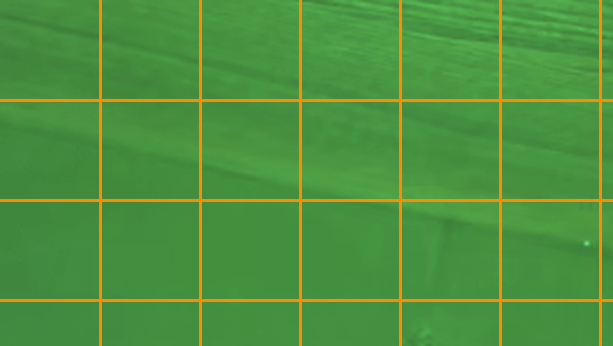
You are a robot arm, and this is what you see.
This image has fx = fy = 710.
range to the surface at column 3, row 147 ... 26 in
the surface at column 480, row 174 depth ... 21 in
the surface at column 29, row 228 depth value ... 25 in
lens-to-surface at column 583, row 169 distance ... 20 in
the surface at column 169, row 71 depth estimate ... 20 in
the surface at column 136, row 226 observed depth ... 25 in
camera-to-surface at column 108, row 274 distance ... 24 in
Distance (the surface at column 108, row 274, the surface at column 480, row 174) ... 13 in
